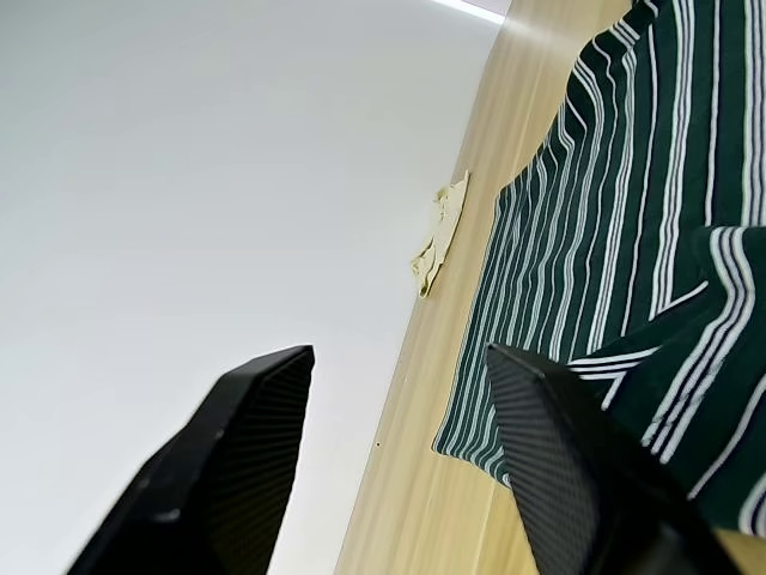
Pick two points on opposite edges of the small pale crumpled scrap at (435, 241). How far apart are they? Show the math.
Real span ≈ 22.5 cm
Opposite edges: (416, 294), (458, 181)
Span in the image = √((458 − 416)² + (294 − 181)²) = 121 px
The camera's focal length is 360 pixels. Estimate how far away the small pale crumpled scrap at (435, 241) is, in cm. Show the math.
Depth = focal length × real span ÷ span in the image = 360 × 22.5 ÷ 121 = 66.9 cm
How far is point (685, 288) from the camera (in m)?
0.15
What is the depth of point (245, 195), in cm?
70.8
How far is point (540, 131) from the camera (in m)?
0.39
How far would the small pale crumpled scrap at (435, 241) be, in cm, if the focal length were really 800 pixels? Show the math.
Depth = focal length × real span ÷ span in the image = 800 × 22.5 ÷ 121 = 148.8 cm
